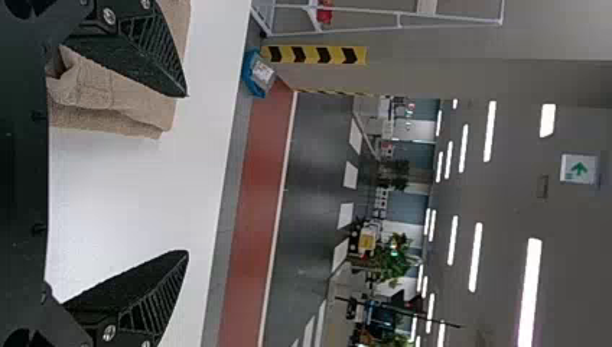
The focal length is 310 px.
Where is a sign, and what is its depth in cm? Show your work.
Location: (580, 169)
Edge pixels: (578, 182), (579, 154)
Apparent span = sqrt((579 - 578)**2 + (182 - 154)**2) = 28 px
True span ~ 22.9 cm
Distance from the camera = focal length * true span / apparent span = 310 * 22.9 / 28 = 253.5 cm
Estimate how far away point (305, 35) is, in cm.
230.3
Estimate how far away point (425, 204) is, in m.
13.68
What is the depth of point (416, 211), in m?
13.72
